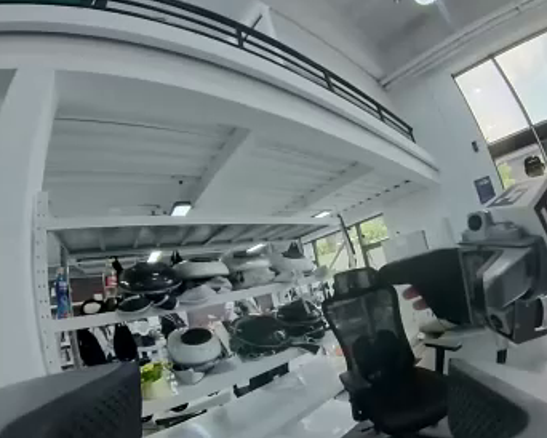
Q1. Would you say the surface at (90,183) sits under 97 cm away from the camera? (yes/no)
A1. no

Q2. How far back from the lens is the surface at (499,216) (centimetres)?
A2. 19.0

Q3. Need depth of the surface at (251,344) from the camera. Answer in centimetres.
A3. 136.6

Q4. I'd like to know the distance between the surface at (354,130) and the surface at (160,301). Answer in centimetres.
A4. 231.1

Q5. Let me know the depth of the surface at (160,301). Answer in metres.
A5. 0.968

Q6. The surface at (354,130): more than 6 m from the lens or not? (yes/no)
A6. no

